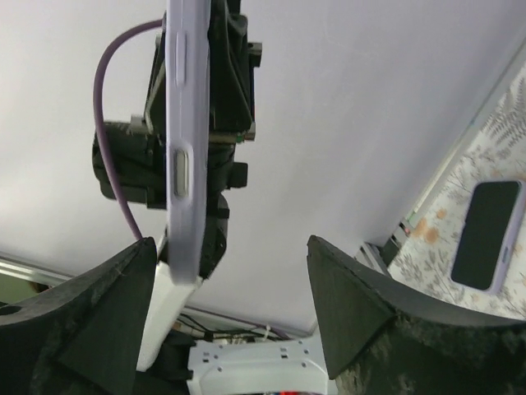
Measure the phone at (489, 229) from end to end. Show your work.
True span ~ 14.6 cm
Opposite edges: (473, 288), (504, 180)
Span in the image = sqrt((504 - 473)**2 + (288 - 180)**2) = 112 px
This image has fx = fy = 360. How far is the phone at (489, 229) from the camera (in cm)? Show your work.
Depth = focal length * true span / span in the image = 360 * 14.6 / 112 = 46.9 cm
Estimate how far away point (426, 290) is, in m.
0.548
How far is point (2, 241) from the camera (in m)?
0.752
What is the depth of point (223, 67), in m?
0.177
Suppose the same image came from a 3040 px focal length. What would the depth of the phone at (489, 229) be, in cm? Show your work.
Depth = focal length * true span / span in the image = 3040 * 14.6 / 112 = 396.3 cm
